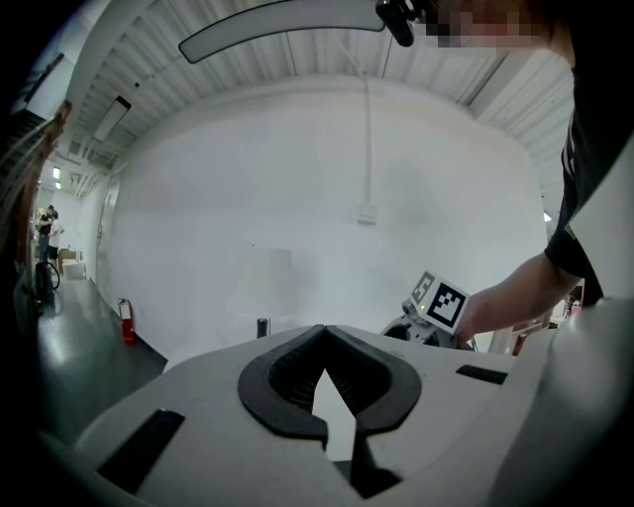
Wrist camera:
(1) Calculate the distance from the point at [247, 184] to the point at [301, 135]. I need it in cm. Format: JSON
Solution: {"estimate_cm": 42.9}
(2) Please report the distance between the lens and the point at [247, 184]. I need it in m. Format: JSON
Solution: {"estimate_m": 0.752}
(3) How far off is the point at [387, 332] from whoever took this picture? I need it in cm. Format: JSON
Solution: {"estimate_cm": 27.5}
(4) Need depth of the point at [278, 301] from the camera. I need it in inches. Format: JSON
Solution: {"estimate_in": 14.1}
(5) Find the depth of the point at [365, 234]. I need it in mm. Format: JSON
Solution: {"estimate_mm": 687}
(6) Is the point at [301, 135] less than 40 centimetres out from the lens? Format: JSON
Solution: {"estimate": false}
